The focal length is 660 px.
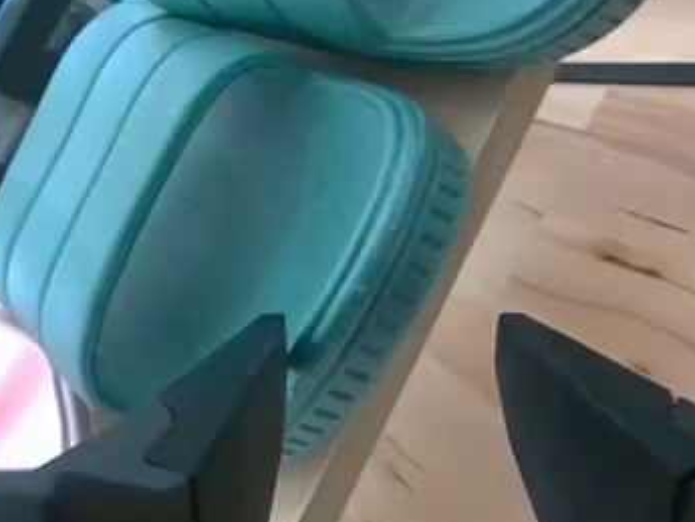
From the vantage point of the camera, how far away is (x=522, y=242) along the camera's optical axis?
12.47 inches

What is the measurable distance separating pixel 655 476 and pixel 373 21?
0.102 m

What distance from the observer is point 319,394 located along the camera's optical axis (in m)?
0.123

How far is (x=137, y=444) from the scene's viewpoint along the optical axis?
0.063 m

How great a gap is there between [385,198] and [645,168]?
0.208m

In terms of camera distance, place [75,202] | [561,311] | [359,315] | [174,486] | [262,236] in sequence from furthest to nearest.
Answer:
[561,311] > [75,202] > [262,236] > [359,315] > [174,486]

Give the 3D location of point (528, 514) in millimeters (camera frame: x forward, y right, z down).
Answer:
(265, 71, 99)

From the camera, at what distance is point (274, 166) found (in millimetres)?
140

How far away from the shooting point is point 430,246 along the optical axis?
120mm

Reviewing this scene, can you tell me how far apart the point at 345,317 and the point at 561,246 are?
0.206 meters

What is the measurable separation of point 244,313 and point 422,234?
44 millimetres

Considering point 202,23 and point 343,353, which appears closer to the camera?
point 343,353

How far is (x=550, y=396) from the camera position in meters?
0.086

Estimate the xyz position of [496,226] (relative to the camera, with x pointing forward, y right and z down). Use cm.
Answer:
(33.2, 7.5, -1.8)

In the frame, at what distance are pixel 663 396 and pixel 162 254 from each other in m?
0.103

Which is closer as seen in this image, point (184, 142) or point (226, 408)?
point (226, 408)

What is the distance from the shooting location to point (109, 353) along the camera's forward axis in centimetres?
14.7

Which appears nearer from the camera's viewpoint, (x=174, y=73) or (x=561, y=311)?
(x=174, y=73)

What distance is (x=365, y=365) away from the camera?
0.123m

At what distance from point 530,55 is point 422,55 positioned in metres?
0.025

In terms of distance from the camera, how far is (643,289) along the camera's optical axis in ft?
0.871

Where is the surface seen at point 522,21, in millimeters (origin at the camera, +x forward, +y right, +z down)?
(114, 31, -42)

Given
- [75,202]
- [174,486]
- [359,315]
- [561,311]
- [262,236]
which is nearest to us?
[174,486]
